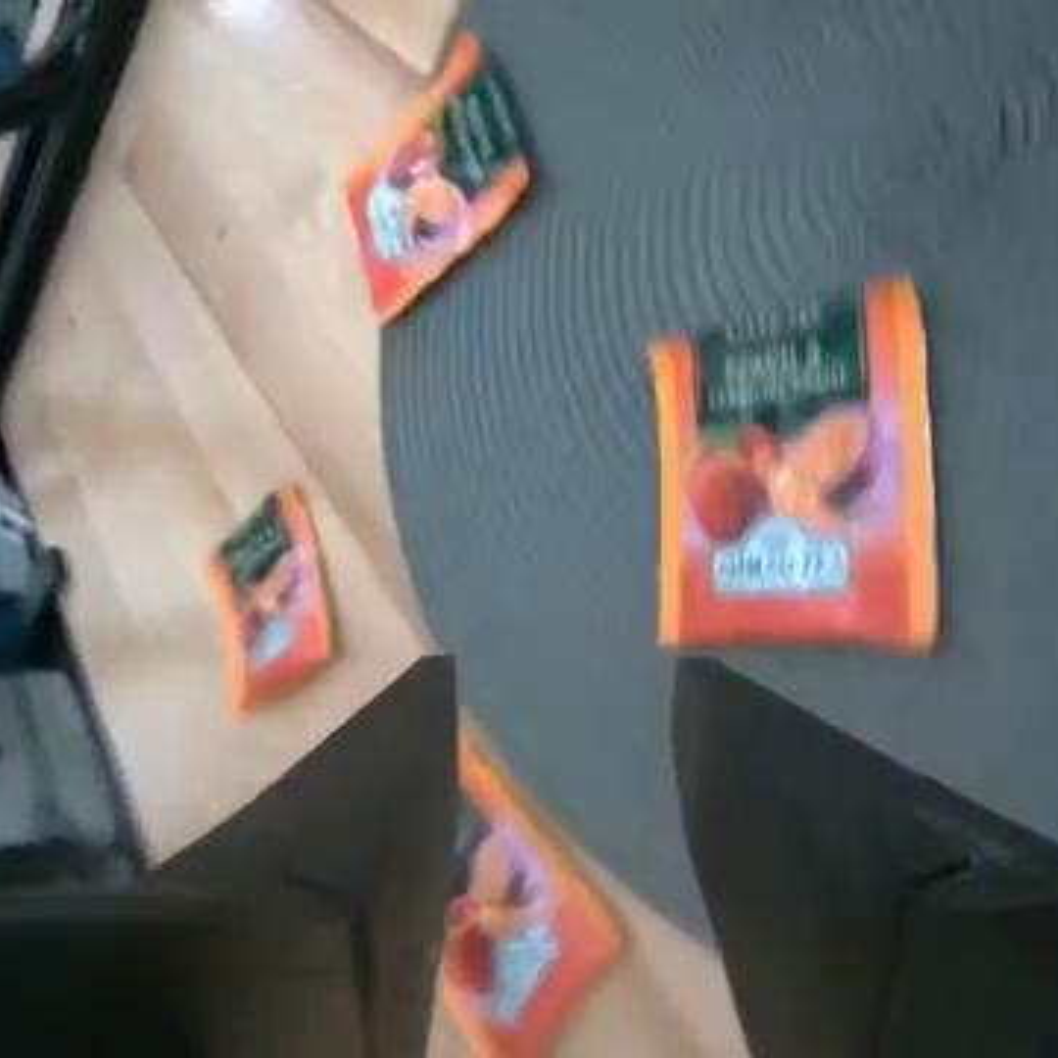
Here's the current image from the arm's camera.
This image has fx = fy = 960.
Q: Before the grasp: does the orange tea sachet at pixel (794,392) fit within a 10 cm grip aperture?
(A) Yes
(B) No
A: (A) Yes
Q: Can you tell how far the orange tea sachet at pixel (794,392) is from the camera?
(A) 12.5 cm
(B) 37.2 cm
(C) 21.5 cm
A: (C) 21.5 cm
